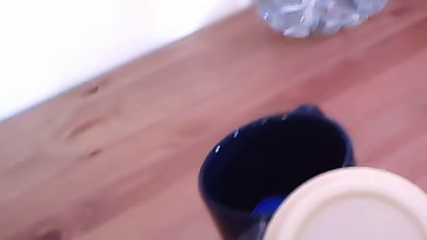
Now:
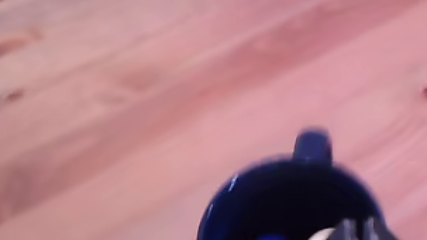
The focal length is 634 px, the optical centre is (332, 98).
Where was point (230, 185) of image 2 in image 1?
[230, 136]
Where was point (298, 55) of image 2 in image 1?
[323, 96]
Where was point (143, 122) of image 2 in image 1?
[192, 157]
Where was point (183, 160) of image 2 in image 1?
hidden
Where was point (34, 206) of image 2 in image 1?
[100, 225]
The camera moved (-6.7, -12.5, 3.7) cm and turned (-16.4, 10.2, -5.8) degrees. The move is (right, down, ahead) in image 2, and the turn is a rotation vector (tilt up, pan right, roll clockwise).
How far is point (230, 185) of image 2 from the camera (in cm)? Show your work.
Match in image 1: (230, 136)
Lens distortion: small
Without the rotation = (230, 136) rotated by (16.4, -10.2, 5.8) degrees = (110, -68)
Disparity in y = -68 - 185 = -253 px
Pixels from centre = -68 - 98 = -166 px
Depth = (focal length * move down - pixels from centre * move ahead) / disparity = (634 * (-12.5) - (-166) * 3.7) / (-253) = (-7925 - (-614.2)) / (-253) = -7310.8 / (-253) = 28.9 cm
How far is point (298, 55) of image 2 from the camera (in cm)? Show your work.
Match in image 1: (323, 96)
Lens distortion: small
Without the rotation = (323, 96) rotated by (16.4, -10.2, 5.8) degrees = (215, -100)
Disparity in y = -100 - 55 = -155 px
Pixels from centre = -100 - 98 = -198 px
Depth = (focal length * move down - pixels from centre * move ahead) / disparity = (634 * (-12.5) - (-198) * 3.7) / (-155) = (-7925 - (-732.6)) / (-155) = -7192.4 / (-155) = 46.4 cm
